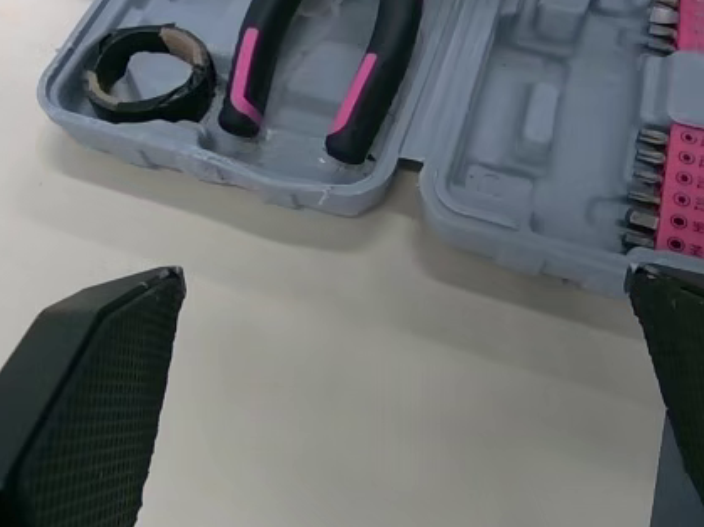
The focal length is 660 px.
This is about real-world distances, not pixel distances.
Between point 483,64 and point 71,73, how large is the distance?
144 millimetres

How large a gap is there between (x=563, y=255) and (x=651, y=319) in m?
0.088

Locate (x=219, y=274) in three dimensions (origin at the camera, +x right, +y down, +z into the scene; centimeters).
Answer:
(-4.2, 0.3, 20.9)

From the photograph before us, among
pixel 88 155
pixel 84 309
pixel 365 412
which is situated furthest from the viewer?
pixel 88 155

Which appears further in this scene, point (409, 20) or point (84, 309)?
point (409, 20)

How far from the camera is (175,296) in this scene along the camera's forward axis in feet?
0.323

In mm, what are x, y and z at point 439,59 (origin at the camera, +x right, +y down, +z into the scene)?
(31, -72, 230)

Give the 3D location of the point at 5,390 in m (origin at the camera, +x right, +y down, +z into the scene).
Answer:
(-0.033, 0.012, 0.063)

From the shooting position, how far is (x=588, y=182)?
212mm

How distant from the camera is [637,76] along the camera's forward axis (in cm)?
23.0

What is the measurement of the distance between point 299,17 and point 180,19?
4.6 cm

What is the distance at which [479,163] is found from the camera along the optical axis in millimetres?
210

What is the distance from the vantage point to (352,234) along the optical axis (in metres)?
0.212

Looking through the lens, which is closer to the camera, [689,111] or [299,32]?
[689,111]

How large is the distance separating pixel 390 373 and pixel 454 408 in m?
0.021

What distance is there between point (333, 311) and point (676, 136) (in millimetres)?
122

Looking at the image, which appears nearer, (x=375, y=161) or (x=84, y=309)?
(x=84, y=309)

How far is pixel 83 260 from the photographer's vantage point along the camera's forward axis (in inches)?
8.48

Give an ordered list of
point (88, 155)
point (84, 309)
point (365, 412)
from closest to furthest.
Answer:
point (84, 309) < point (365, 412) < point (88, 155)

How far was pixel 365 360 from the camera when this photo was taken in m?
0.195

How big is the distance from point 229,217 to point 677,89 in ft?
0.506

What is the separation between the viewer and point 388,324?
19.9cm

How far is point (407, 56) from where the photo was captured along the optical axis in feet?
0.682
